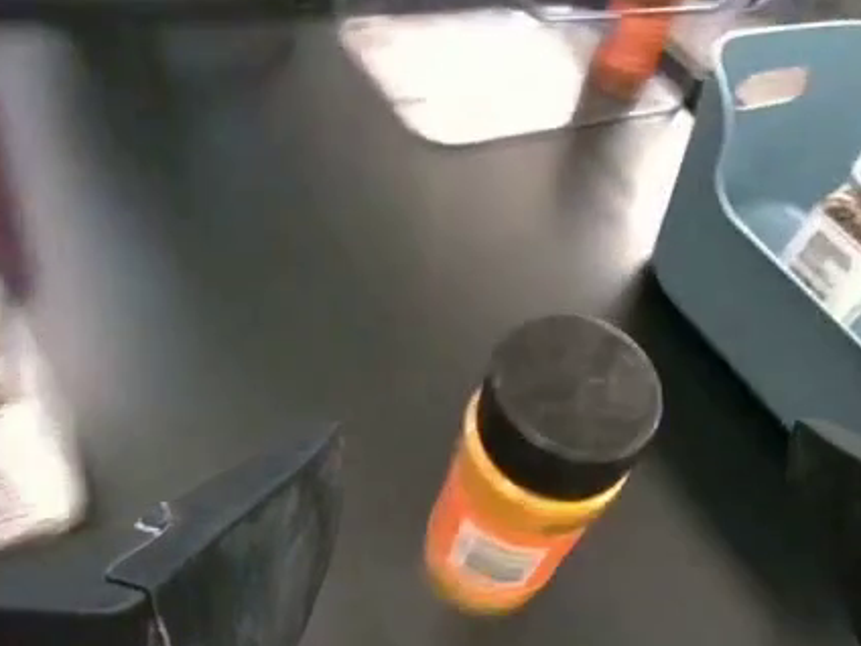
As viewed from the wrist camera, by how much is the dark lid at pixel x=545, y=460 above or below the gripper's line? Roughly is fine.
Down 1 inch
